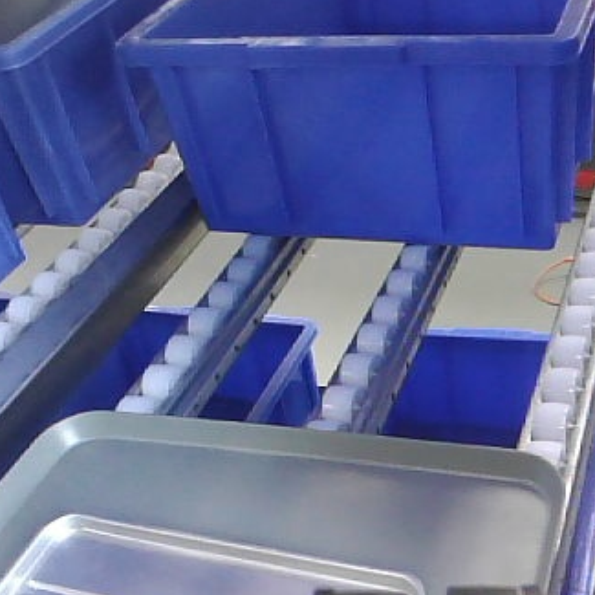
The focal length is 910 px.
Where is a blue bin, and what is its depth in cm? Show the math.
Pixel: (407, 118)
Opposite edges: (171, 120), (590, 120)
Size in the image = 590 − 171 = 419 px
True size ≈ 33.5 cm
Depth = focal length × true size / size in the image = 910 × 33.5 / 419 = 72.8 cm
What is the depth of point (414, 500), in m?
0.520
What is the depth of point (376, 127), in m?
0.684
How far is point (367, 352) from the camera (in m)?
0.674
